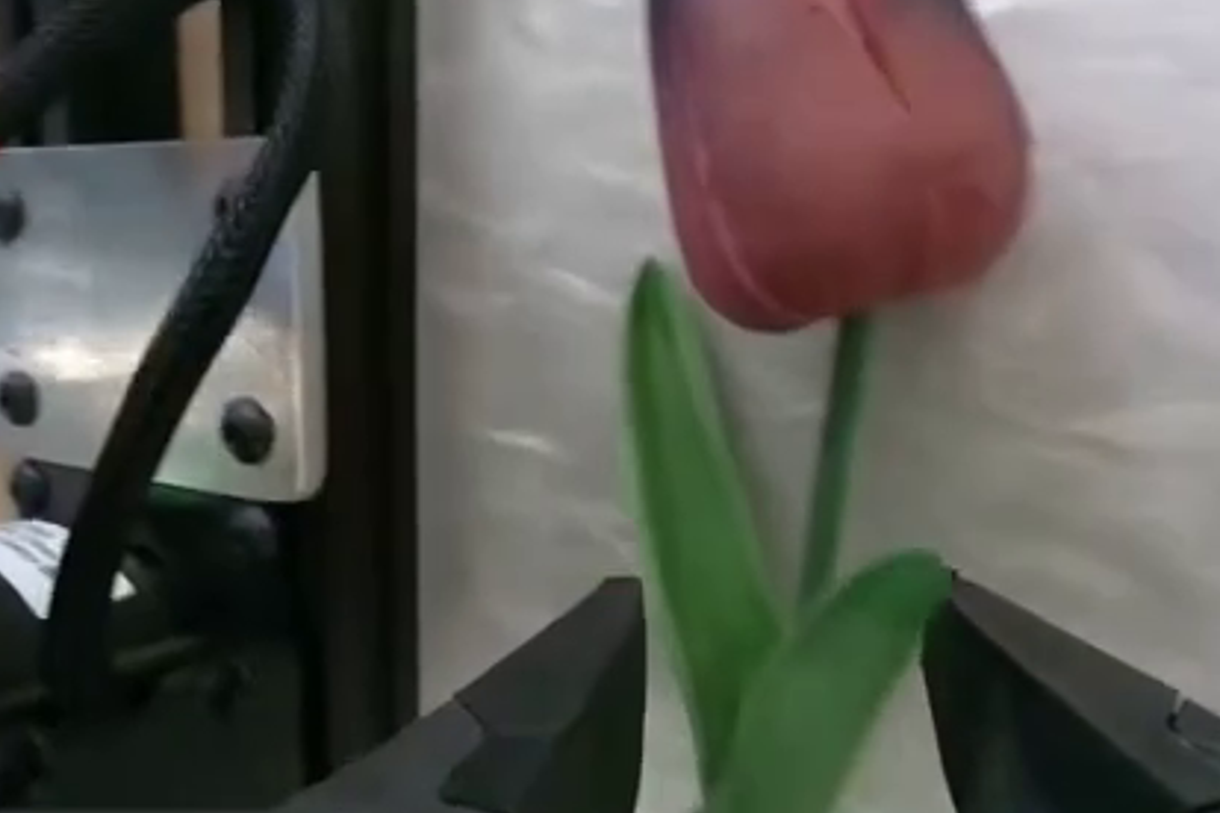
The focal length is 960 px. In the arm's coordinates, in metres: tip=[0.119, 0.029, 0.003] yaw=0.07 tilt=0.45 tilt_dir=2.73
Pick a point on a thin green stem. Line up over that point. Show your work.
Thin green stem: pixel (820, 525)
Going straight down, the gripper lands at: (858, 553)
Gap right in the picture ≈ -0.006 m
Gap up in the picture ≈ 0.003 m
Picture right, in the arm's axes = (cos(yaw), sin(yaw)) = (cos(0.07), sin(0.07)) = (0.998, 0.070)
Picture up, in the arm's axes = (-sin(yaw), cos(yaw)) = (-0.070, 0.998)
Move = gap right × picture right + gap up × picture up = -0.006 × (0.998, 0.070) + 0.003 × (-0.070, 0.998) = (-0.006, 0.003) m
Target = tip + move = (0.119, 0.029) + (-0.006, 0.003) = (0.113, 0.032) m
Length of the move = √((-0.006)² + 0.003²) = 0.007 m
Lined up to begin with (within 0.02 m)? 0.007 < 0.02, so yes
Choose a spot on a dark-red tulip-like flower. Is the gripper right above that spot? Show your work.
Dark-red tulip-like flower: pixel (832, 92)
Going straight down, the gripper lands at: (858, 553)
Gap right in the picture ≈ 0.005 m (measured in the arm's xy plane; from this camera angle, the point appears left of the landing spot)
Gap up in the picture ≈ 0.057 m
Picture right, in the arm's axes = (cos(yaw), sin(yaw)) = (cos(0.07), sin(0.07)) = (0.998, 0.070)
Picture up, in the arm's axes = (-sin(yaw), cos(yaw)) = (-0.070, 0.998)
Move = gap right × picture right + gap up × picture up = 0.005 × (0.998, 0.070) + 0.057 × (-0.070, 0.998) = (0.001, 0.057) m
Target = tip + move = (0.119, 0.029) + (0.001, 0.057) = (0.120, 0.086) m
Length of the move = √(0.001² + 0.057²) = 0.057 m
Lined up (within 0.02 m)? 0.057 ≥ 0.02, so no
